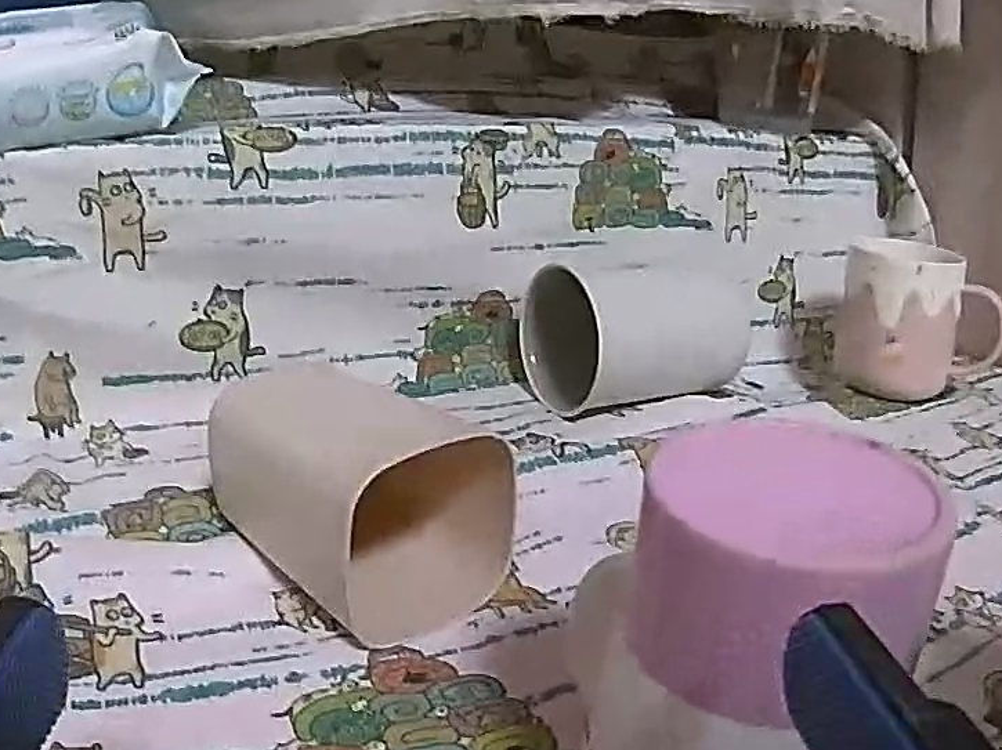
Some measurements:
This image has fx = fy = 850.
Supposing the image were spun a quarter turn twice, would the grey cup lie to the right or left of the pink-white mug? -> right
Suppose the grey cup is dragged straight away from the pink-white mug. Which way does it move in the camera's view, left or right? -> left
